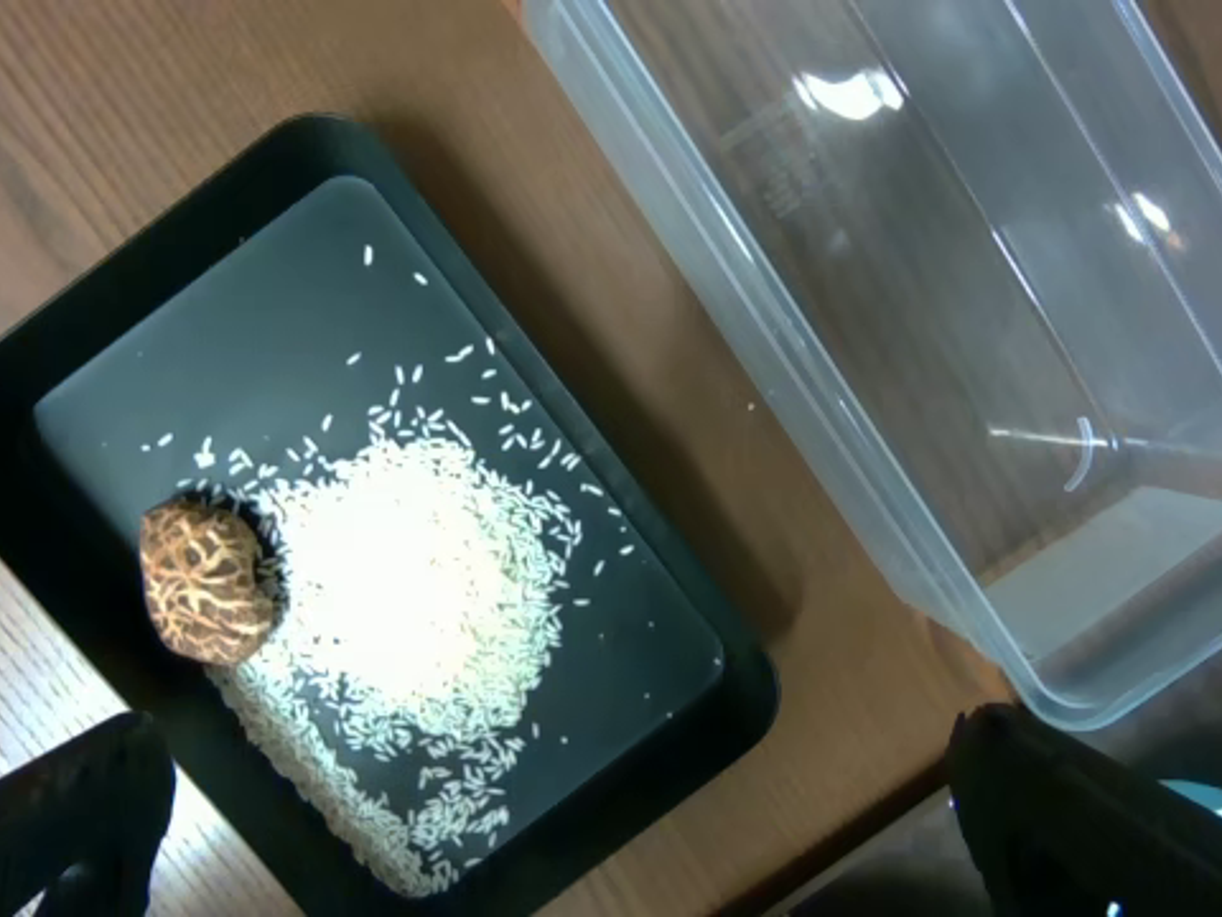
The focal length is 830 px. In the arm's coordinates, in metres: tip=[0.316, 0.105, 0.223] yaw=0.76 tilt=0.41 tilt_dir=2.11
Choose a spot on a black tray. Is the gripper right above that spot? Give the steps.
Black tray: at (103, 378)
Going straight down, the gripper lands at: (505, 513)
Error right in the image ≈ -0.153 m
Error up in the image ≈ 0.051 m
Image right, in the arm's axes = (cos(yaw), sin(yaw)) = (cos(0.76), sin(0.76)) = (0.725, 0.689)
Image up, in the arm's axes = (-sin(yaw), cos(yaw)) = (-0.689, 0.725)
Move = error right * image right + error up * image up = -0.153 * (0.725, 0.689) + 0.051 * (-0.689, 0.725) = (-0.146, -0.068) m
New position = tip + move = (0.316, 0.105) + (-0.146, -0.068) = (0.170, 0.037) m
Distance to move = sqrt((-0.146)^2 + (-0.068)^2) = 0.161 m
Lined up (within 0.02 m)? 0.161 >= 0.02, so no
